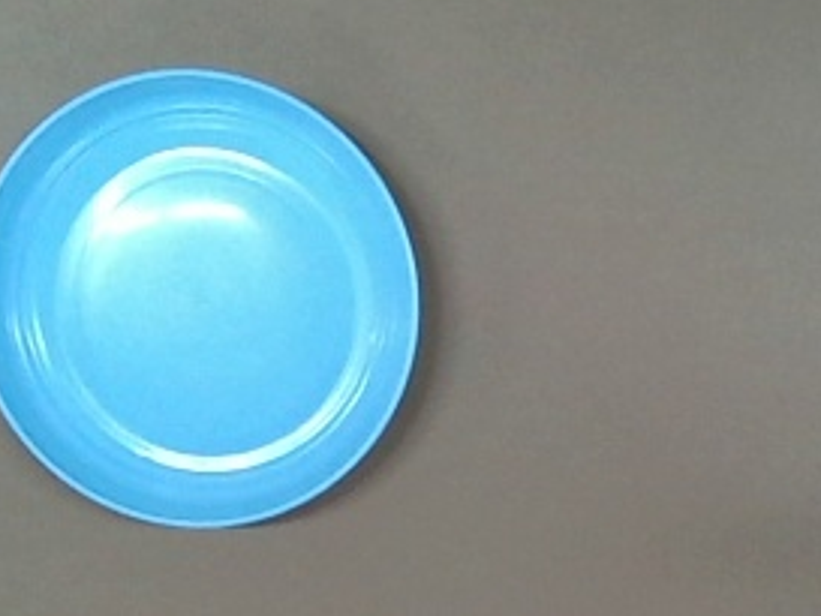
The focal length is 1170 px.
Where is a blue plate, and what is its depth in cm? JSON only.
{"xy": [190, 277], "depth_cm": 52.7}
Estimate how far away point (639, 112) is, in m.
0.512
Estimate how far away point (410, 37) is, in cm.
51.0
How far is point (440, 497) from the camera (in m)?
0.545
